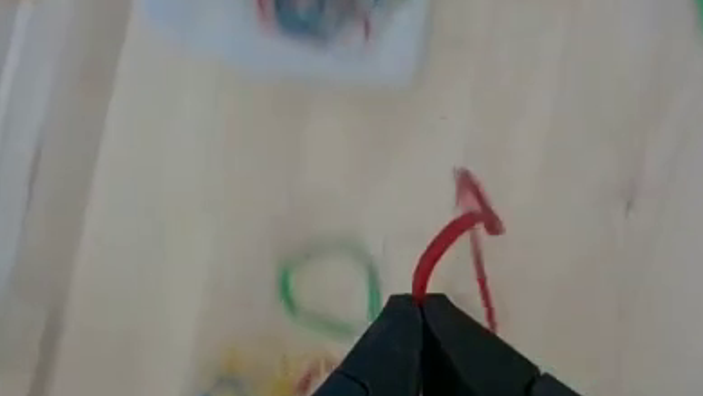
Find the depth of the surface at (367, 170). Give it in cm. 34.5
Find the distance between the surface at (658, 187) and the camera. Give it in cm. 30.8
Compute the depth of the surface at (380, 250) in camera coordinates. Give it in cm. 33.8
